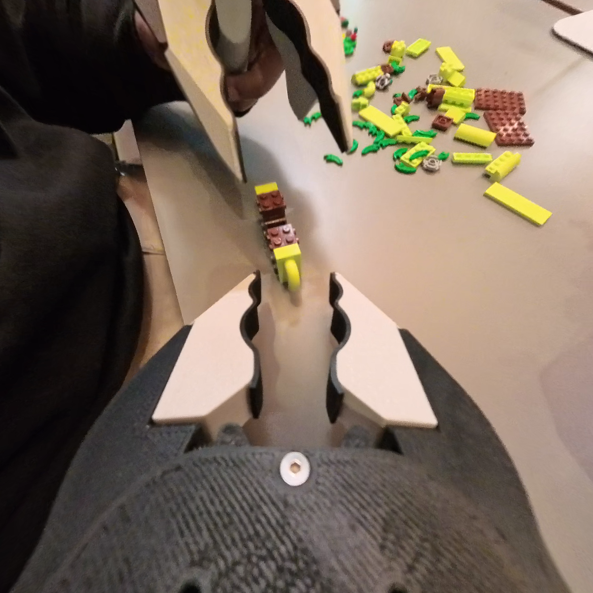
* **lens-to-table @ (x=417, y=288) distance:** 177 mm
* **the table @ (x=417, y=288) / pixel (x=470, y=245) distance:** 60 mm
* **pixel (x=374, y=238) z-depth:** 196 mm
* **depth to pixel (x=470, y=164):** 226 mm
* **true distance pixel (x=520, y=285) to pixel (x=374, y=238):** 106 mm
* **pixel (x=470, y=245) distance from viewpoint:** 191 mm
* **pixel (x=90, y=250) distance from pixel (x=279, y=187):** 147 mm
